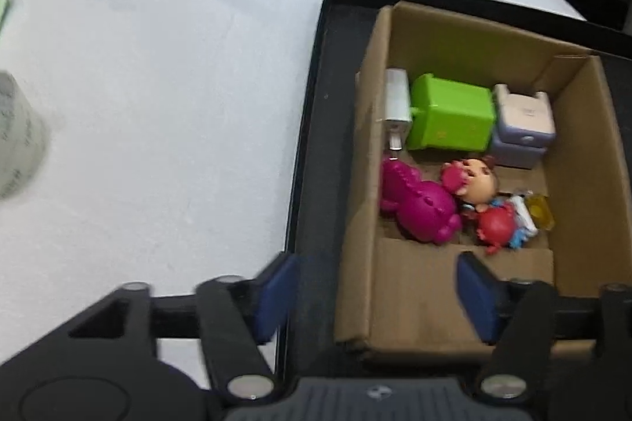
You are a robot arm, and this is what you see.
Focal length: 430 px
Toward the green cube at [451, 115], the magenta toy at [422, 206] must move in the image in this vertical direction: up.
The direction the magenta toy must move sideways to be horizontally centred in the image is left.
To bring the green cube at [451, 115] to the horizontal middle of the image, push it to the left.
